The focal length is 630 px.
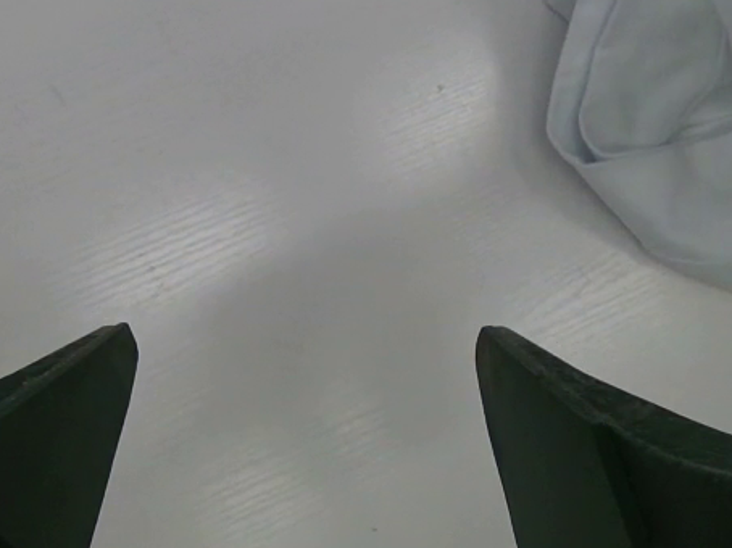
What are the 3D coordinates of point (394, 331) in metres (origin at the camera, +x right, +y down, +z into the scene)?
(0.015, 0.032, 0.355)

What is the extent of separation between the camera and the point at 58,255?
326mm

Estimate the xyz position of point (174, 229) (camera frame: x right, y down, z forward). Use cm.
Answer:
(-10.3, -2.4, 33.5)

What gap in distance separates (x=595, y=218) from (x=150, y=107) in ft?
0.846

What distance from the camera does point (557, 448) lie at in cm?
9.9

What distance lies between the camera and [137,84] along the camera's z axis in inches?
13.00

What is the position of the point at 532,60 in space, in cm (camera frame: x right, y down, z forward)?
(9.5, -12.2, 36.3)

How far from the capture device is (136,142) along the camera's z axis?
33.1 cm

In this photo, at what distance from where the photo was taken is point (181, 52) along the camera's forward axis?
0.333m

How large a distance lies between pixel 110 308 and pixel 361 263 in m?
0.138

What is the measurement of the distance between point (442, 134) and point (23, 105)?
22.7 cm

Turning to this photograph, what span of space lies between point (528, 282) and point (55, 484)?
0.301m

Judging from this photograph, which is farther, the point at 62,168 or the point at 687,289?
the point at 687,289

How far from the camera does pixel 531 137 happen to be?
36.4 centimetres

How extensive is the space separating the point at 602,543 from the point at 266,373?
27.5 cm

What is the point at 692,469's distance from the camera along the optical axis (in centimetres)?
6.5

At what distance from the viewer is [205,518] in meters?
0.341

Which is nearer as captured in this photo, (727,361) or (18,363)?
(18,363)

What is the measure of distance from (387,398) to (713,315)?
203mm

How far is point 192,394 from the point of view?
338 millimetres
